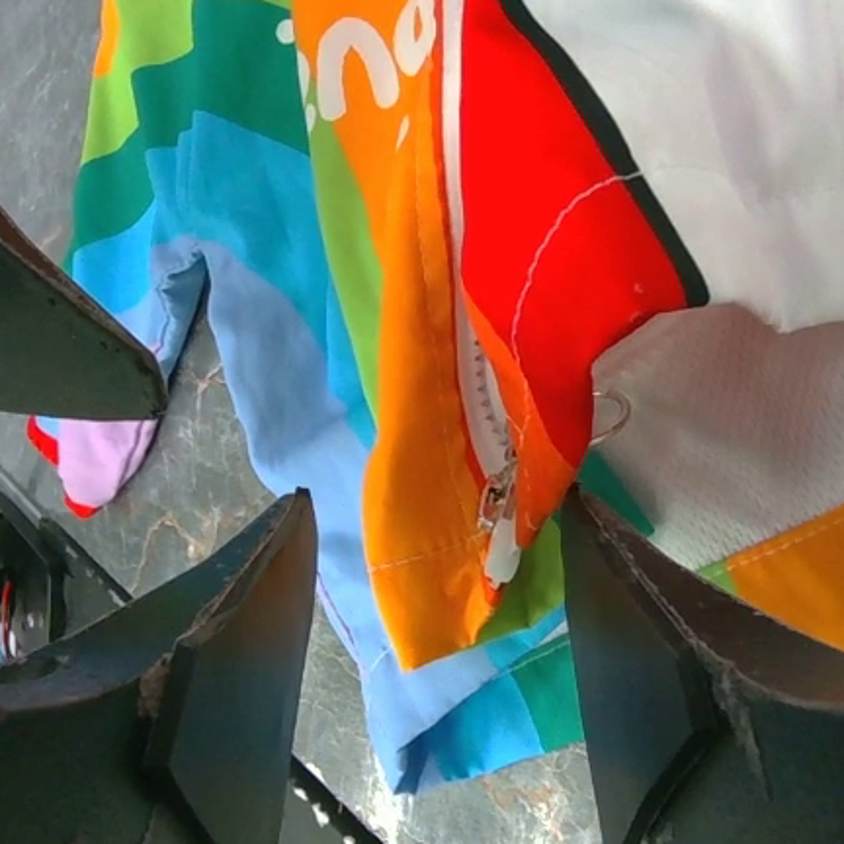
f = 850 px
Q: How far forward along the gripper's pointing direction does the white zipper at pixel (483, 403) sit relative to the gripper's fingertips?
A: About 2.3 cm.
